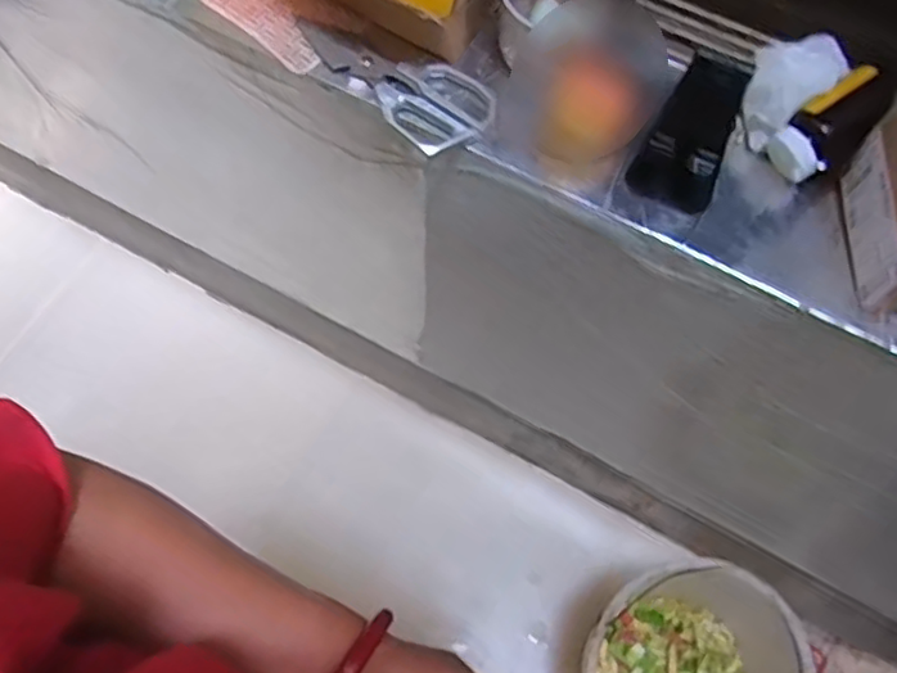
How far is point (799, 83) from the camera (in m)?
0.605
